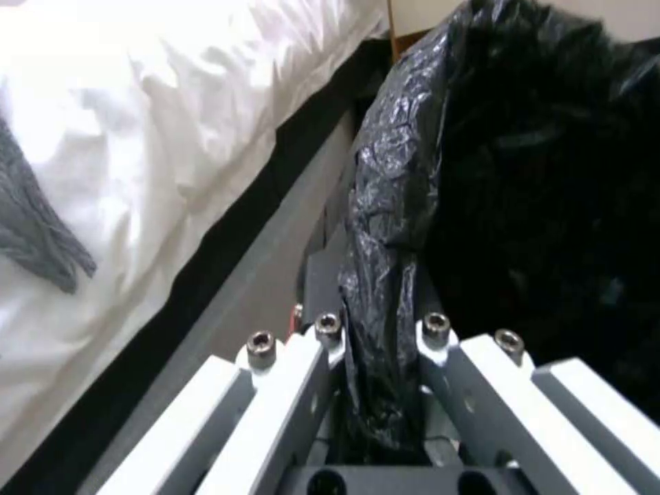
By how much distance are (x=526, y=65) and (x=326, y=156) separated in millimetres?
767

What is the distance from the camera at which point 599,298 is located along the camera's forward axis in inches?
7.63

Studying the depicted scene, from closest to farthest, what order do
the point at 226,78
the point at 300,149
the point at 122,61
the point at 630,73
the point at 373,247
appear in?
the point at 373,247 → the point at 630,73 → the point at 122,61 → the point at 226,78 → the point at 300,149

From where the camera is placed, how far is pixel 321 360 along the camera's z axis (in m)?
0.087

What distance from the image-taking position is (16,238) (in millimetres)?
290

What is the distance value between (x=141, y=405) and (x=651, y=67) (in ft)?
1.755

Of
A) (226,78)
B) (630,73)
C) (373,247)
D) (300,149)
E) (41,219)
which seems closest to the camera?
(373,247)

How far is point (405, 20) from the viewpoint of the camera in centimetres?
110.6

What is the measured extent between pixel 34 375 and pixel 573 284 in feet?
1.440

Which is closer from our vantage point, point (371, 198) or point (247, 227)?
point (371, 198)

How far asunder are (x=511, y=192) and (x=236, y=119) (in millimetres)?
434

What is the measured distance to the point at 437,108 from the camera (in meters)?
0.114

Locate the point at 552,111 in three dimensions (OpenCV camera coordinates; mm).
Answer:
(110, -50, 163)

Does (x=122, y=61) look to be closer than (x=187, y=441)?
No

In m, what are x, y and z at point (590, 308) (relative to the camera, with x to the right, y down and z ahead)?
(0.156, 0.027, 0.197)

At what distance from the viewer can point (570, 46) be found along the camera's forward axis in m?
0.146

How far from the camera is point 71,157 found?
328 millimetres

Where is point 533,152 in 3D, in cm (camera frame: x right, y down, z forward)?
(10.7, -3.7, 17.3)

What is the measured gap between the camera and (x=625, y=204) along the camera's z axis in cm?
17.4

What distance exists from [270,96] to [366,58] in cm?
70.2

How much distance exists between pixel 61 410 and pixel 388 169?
404 mm

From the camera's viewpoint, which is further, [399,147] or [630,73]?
[630,73]

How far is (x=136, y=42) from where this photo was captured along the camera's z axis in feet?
1.288
